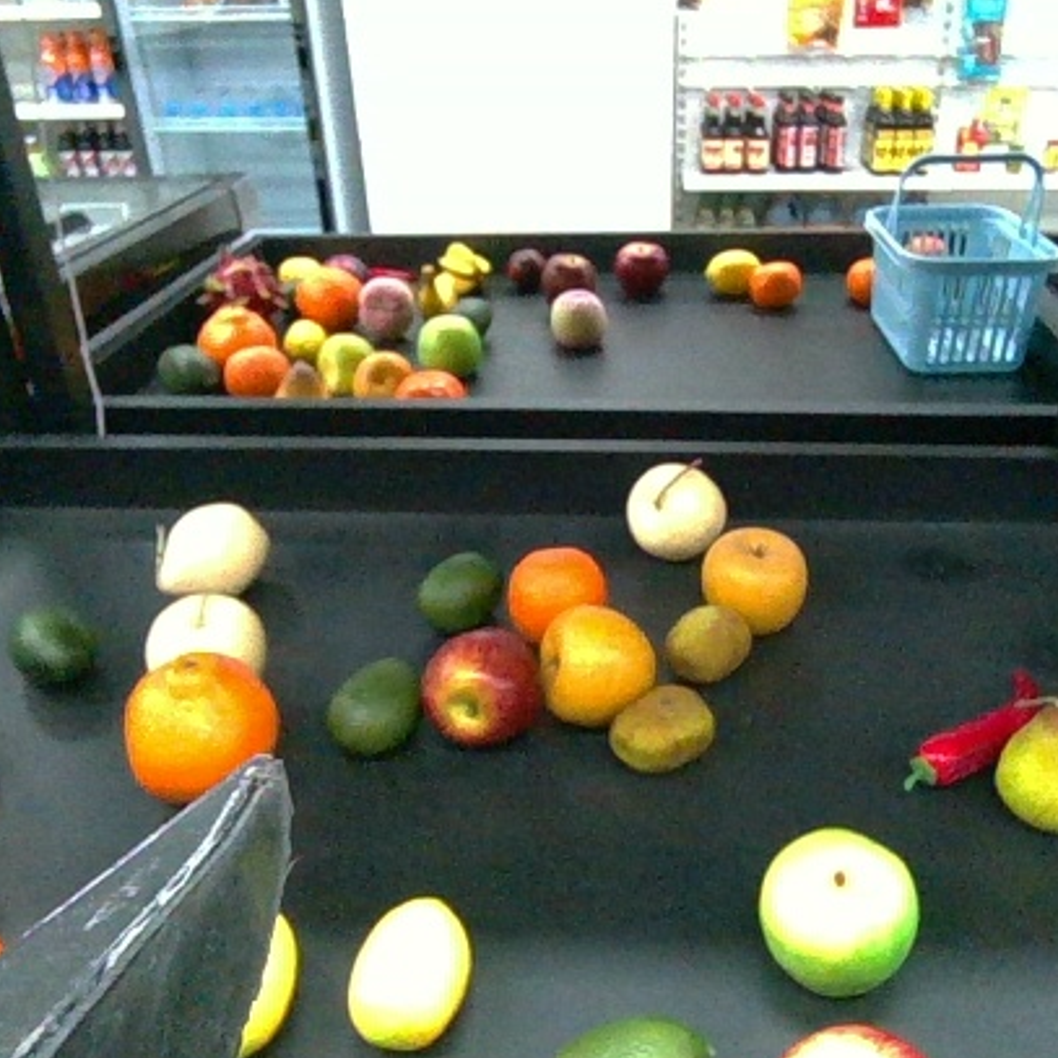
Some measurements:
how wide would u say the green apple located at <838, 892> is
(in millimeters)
82 millimeters
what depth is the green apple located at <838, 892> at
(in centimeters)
53.8 centimeters
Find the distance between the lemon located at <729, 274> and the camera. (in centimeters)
165.4 centimeters
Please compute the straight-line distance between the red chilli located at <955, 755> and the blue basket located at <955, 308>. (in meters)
0.832 meters
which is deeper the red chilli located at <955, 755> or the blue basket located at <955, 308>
the blue basket
